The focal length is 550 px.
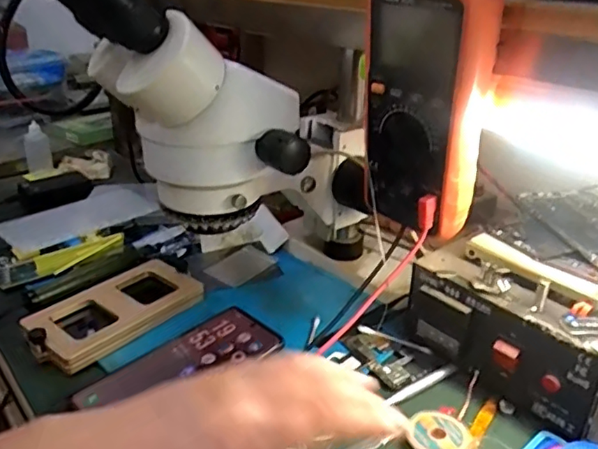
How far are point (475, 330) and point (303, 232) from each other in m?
0.29

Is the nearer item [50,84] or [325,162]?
[325,162]

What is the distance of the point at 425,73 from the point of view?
1.196 ft

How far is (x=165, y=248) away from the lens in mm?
640

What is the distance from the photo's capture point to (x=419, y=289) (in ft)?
1.57

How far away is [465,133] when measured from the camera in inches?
14.91

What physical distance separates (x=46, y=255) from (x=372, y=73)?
0.41m

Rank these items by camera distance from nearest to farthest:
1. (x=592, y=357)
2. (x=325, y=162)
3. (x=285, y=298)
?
1. (x=592, y=357)
2. (x=325, y=162)
3. (x=285, y=298)

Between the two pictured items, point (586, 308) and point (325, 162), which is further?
point (325, 162)

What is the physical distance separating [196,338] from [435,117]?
0.915 ft

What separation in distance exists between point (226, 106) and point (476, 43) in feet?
0.57

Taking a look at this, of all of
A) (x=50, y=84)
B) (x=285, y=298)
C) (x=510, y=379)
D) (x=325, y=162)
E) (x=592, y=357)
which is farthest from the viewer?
(x=50, y=84)

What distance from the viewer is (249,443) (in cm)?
26.9

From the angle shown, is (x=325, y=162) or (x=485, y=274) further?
(x=325, y=162)

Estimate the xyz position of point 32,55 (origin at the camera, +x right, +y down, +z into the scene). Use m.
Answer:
(-0.500, -0.317, 1.024)

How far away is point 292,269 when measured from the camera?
2.084 feet

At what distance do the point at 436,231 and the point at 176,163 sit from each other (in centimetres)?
20.6

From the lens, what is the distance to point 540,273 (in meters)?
0.42

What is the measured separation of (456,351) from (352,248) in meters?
0.17

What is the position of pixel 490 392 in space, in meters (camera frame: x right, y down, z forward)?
(0.157, 0.138, 0.457)

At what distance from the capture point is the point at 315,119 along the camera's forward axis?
55.7 centimetres

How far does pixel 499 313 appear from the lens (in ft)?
1.40

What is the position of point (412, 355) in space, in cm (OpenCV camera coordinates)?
(10.2, 11.7, 49.9)
